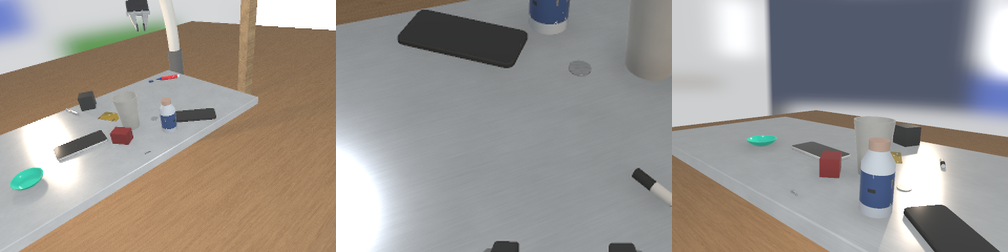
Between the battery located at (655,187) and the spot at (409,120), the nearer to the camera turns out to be the battery located at (655,187).
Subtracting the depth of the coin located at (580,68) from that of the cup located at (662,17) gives -0.081 m.
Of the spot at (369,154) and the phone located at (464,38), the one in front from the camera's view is the spot at (369,154).
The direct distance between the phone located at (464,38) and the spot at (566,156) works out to 0.201 m.
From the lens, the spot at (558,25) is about 0.583 m away.
